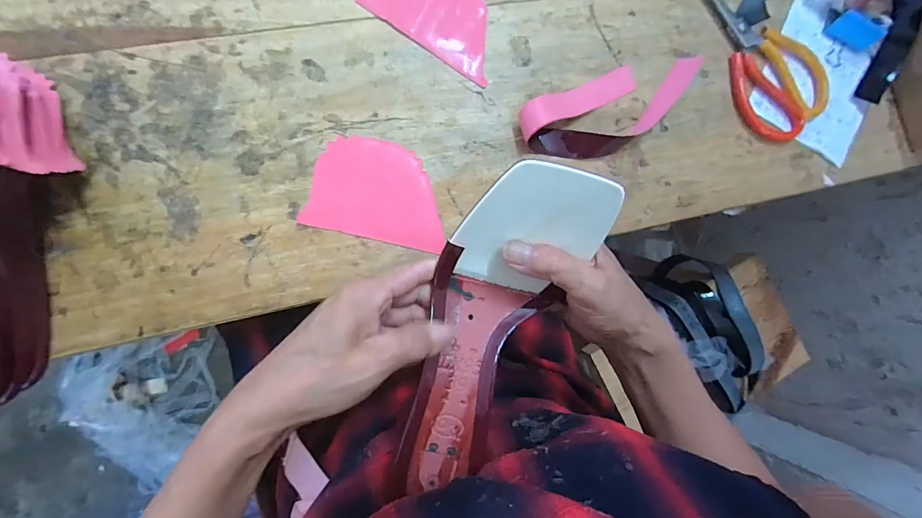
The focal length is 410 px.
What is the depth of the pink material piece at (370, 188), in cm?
36.3
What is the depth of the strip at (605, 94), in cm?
39.5
